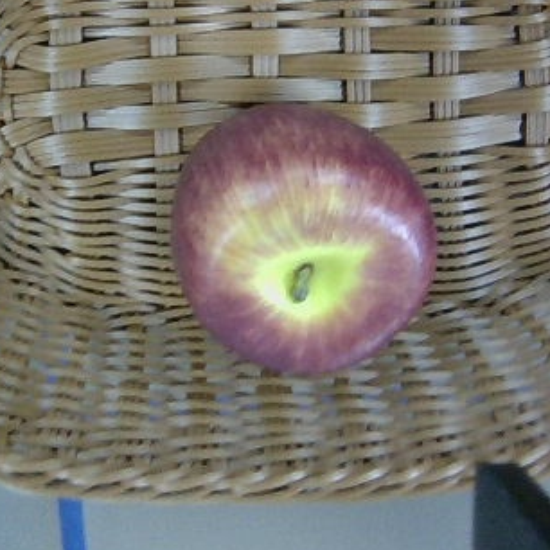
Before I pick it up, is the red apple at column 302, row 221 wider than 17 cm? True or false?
False

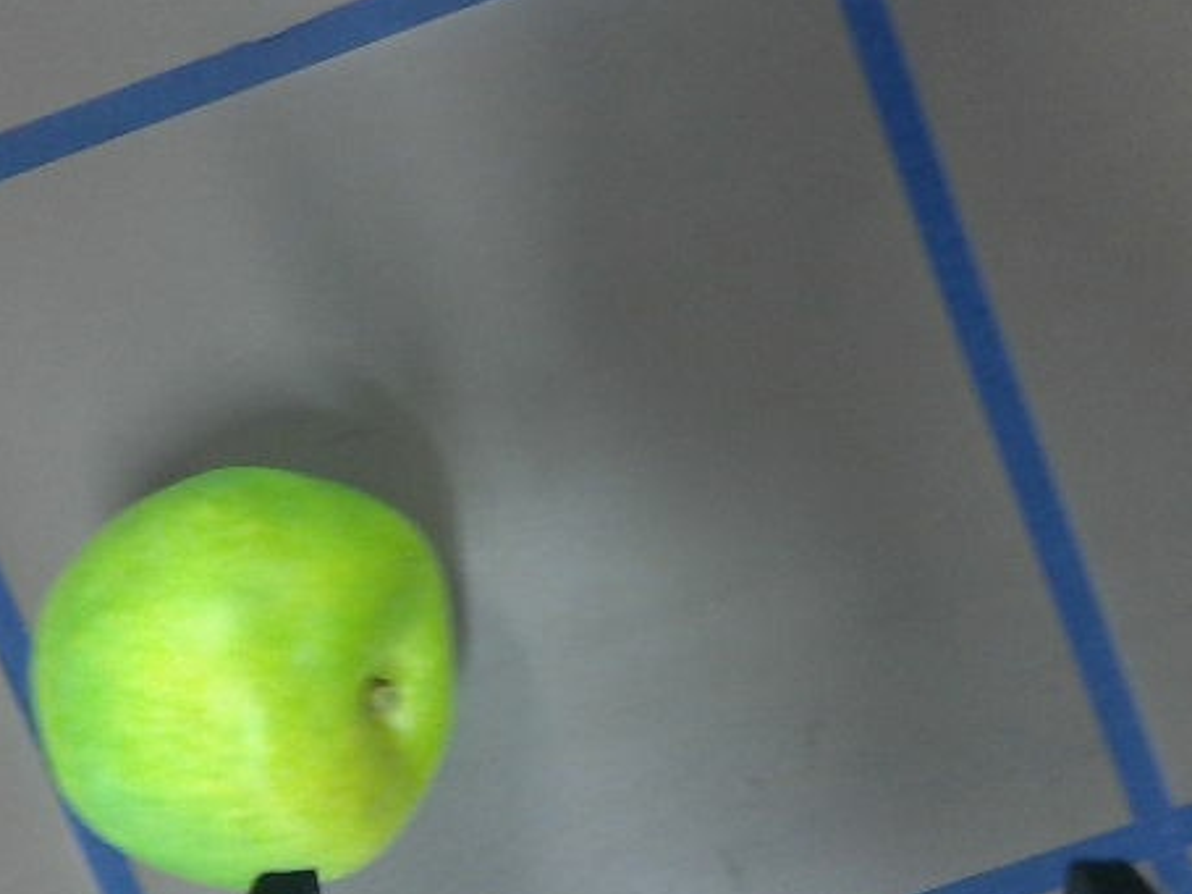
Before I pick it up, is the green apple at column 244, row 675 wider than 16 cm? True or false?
False

